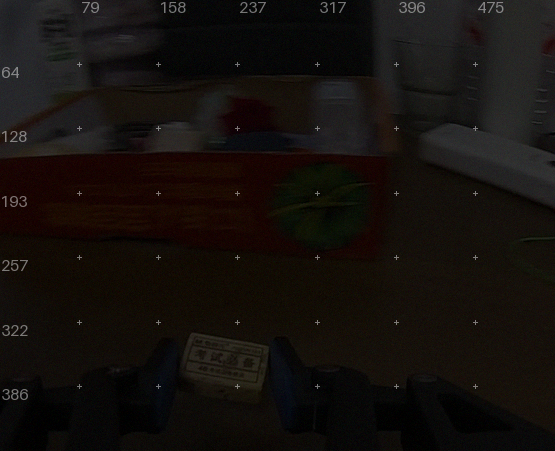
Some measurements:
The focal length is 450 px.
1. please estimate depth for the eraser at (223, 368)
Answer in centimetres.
12.1
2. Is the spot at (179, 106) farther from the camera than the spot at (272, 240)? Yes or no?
Yes
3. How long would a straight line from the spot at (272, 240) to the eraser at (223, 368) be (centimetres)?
15.5
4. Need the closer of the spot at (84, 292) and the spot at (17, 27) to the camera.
spot at (84, 292)
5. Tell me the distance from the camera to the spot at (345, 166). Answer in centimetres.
23.9
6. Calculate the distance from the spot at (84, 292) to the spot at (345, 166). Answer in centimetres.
17.2
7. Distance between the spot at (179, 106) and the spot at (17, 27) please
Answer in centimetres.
51.9
